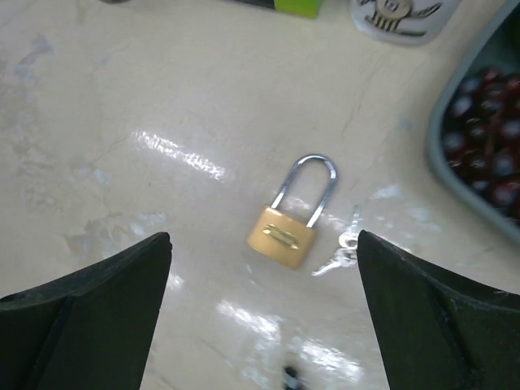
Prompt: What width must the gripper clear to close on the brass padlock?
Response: 4.8 cm.

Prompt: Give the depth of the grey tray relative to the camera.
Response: 30.1 cm.

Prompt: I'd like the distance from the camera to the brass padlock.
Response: 31.5 cm.

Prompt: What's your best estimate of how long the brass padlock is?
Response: 11.6 cm.

